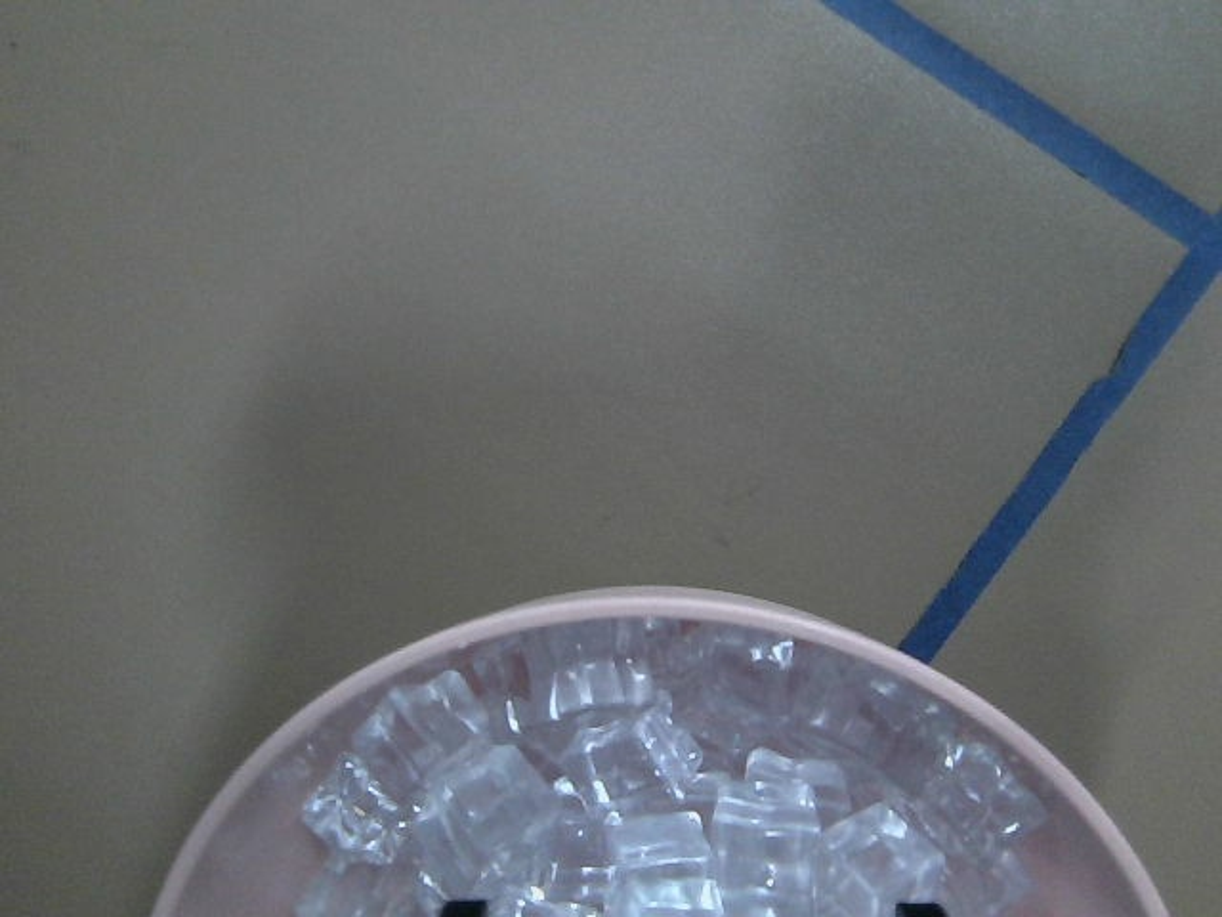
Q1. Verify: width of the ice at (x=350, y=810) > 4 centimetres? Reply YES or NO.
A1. NO.

